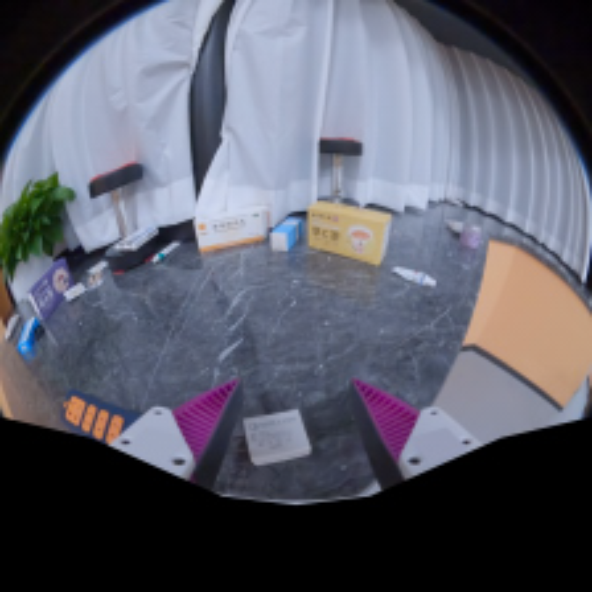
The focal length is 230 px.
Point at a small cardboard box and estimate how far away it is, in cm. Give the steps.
Location: (355, 233)
Opposite edges: (343, 256), (352, 206)
Apparent size = sqrt((352 - 343)^2 + (256 - 206)^2) = 51 px
Physical size ≈ 10.8 cm
Distance = focal length * physical size / apparent size = 230 * 10.8 / 51 = 48.7 cm
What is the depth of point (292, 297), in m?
0.377
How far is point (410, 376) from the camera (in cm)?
24.4
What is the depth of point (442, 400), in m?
1.022
